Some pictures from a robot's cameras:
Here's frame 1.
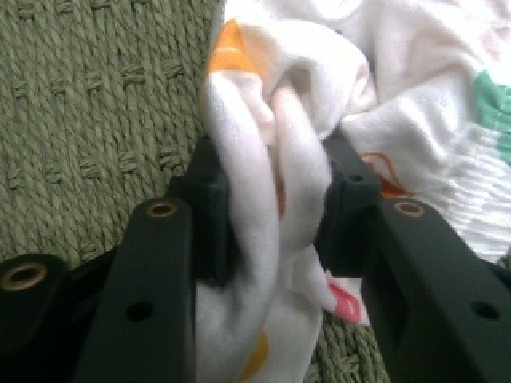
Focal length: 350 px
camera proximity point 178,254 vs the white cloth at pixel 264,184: Point 178,254
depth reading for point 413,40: 9.5 cm
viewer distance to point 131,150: 11.1 cm
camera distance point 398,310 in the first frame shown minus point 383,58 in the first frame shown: -2.9 cm
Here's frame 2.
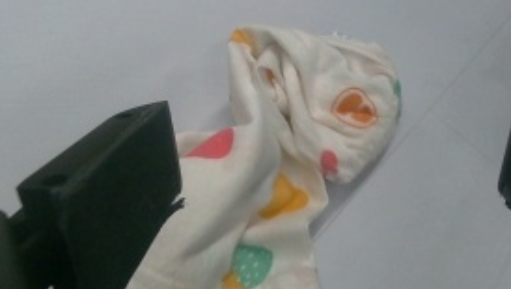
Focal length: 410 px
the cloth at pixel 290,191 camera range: 20.1 cm
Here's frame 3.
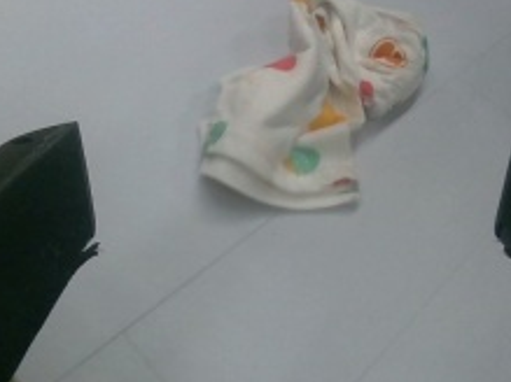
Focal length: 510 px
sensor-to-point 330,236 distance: 28.4 cm
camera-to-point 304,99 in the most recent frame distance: 29.9 cm
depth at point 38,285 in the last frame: 8.4 cm
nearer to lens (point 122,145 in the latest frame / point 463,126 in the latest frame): Point 122,145 in the latest frame
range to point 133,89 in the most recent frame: 32.7 cm
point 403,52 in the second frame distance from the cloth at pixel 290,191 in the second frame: 15.5 cm
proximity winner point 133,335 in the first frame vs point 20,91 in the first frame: Point 133,335 in the first frame
